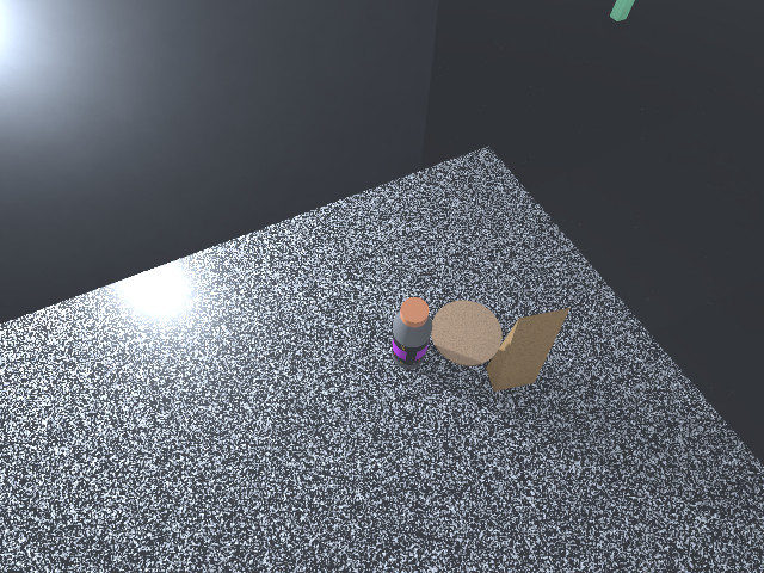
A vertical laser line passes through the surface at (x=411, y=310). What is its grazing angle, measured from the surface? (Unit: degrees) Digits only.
90
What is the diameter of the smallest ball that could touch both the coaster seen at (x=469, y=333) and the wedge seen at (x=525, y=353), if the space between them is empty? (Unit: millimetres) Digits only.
7
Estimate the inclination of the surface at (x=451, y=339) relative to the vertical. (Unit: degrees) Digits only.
90
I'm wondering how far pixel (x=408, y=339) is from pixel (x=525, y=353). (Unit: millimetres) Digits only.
133
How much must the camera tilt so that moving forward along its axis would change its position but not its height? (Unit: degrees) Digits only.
61
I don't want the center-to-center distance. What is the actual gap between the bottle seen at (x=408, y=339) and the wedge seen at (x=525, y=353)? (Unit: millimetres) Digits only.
80
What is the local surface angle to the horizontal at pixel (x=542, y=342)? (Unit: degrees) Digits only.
78
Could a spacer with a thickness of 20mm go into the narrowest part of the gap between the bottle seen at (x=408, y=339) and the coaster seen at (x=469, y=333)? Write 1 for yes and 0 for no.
0
